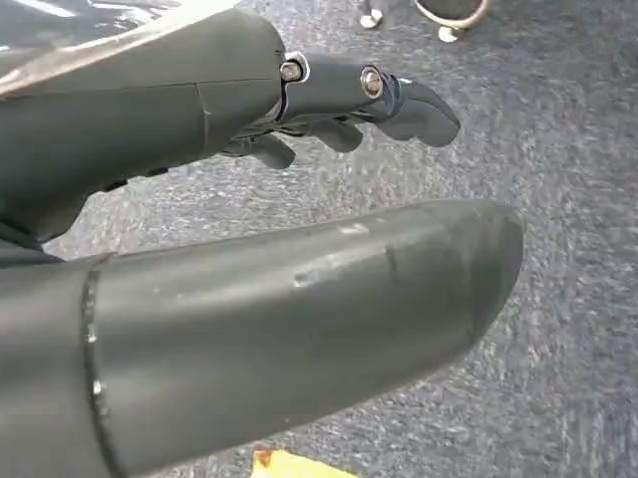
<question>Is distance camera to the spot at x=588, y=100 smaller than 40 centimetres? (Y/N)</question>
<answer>N</answer>
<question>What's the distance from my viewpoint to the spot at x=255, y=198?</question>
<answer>Estimated at 96.7 centimetres.</answer>
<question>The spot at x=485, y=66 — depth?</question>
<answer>It's roughly 77.5 centimetres from the lens.</answer>
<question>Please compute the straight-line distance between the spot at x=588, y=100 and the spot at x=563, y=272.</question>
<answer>Just about 29.0 centimetres.</answer>
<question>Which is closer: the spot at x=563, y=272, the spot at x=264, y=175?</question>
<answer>The spot at x=563, y=272 is closest.</answer>
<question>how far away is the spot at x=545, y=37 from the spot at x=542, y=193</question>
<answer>Around 30.4 centimetres, point to point.</answer>
